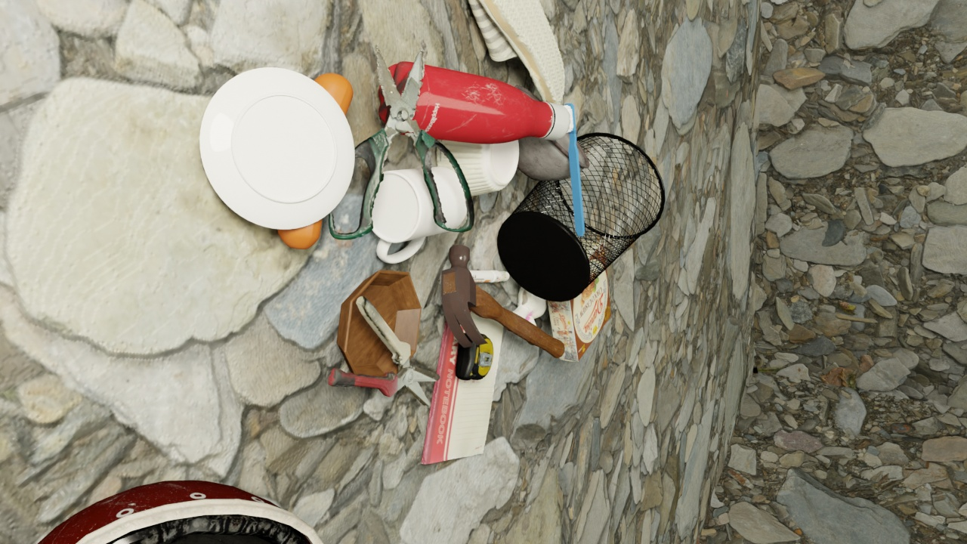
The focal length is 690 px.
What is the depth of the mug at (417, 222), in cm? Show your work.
Edges: (402, 169), (402, 261)
Actual size across the line of sight ≈ 10.0 cm
Size in the image = 261 - 169 = 92 px
Distance from the camera = focal length × actual size / size in the image = 690 × 10.0 / 92 = 75.0 cm
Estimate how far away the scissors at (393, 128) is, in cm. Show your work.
Edges: (421, 52), (333, 237)
Actual size across the line of sight ≈ 19.8 cm
Size in the image = √((421 - 333)² + (237 - 52)²) = 205 px
Distance from the camera = focal length × actual size / size in the image = 690 × 19.8 / 205 = 66.6 cm
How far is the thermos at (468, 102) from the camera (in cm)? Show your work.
Edges: (397, 89), (570, 123)
Actual size across the line of sight ≈ 19.4 cm
Size in the image = √((570 - 397)² + (123 - 89)²) = 176 px
Distance from the camera = focal length × actual size / size in the image = 690 × 19.4 / 176 = 76.1 cm
